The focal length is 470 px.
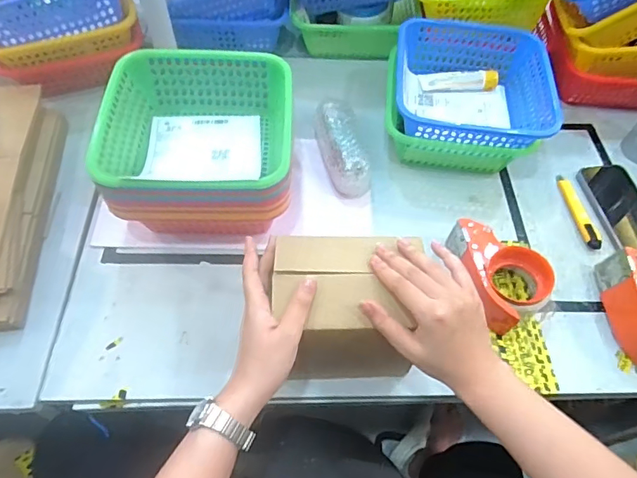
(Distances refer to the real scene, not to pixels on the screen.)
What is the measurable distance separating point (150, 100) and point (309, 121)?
253mm

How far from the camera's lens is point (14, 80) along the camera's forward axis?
0.728 m

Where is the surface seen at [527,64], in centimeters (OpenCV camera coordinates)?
(32.2, -26.7, 71.4)

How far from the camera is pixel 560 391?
1.827ft

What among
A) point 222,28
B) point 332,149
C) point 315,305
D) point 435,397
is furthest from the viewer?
point 222,28

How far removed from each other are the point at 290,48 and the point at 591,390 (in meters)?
0.725

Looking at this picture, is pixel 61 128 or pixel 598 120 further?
pixel 598 120

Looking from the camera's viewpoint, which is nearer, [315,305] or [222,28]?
[315,305]

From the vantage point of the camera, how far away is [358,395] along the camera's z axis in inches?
21.51

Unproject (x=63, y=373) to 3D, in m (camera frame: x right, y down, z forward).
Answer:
(-0.288, 0.152, 0.544)

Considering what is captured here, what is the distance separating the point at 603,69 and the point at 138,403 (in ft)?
2.826

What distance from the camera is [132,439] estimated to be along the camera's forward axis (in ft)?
1.982

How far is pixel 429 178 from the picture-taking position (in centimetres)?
72.2

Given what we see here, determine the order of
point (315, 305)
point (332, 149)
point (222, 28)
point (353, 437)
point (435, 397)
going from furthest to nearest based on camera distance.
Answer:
point (222, 28) → point (332, 149) → point (353, 437) → point (435, 397) → point (315, 305)

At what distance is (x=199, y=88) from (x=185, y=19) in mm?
195

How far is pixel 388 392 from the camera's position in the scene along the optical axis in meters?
0.549

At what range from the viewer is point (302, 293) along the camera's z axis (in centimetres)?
42.1

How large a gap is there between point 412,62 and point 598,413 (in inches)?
31.84

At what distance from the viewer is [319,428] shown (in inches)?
23.90

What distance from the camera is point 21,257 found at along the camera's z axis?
585mm

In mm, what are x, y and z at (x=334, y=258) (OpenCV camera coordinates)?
(16, 19, 458)

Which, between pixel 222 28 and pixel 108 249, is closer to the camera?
pixel 108 249

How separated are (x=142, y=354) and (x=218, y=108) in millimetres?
349
